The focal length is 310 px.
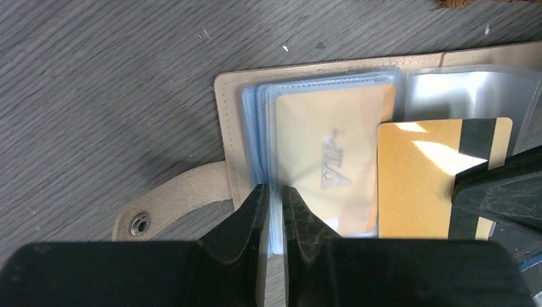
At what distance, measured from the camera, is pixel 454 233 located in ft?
0.515

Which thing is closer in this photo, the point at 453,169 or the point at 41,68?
the point at 41,68

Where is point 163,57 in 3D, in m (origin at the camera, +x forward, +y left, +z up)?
(0.124, 0.042, 0.038)

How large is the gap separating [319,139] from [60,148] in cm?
11.2

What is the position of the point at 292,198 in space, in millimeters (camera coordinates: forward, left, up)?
(122, -9, -18)

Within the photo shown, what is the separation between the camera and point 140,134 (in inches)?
5.39

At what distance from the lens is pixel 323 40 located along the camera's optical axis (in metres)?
0.131

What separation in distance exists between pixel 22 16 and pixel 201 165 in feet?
0.279

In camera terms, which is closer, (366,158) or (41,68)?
(41,68)

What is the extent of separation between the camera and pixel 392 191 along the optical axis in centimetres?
15.6

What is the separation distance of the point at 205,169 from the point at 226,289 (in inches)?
3.94

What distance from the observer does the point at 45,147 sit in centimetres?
13.3

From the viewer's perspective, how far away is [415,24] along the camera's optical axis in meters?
0.133

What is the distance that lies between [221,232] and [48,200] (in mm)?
104

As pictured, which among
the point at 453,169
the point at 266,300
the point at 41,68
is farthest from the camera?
the point at 266,300

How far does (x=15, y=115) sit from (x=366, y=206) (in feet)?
0.527

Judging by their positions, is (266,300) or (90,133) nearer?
(90,133)

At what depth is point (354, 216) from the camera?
0.163 metres

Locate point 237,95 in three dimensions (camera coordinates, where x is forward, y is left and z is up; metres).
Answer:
(0.135, 0.014, 0.025)

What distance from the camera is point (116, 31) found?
4.61 inches

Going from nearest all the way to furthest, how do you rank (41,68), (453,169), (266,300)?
(41,68) < (453,169) < (266,300)

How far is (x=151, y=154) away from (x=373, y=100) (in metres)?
0.102

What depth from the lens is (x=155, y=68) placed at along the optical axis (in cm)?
12.5
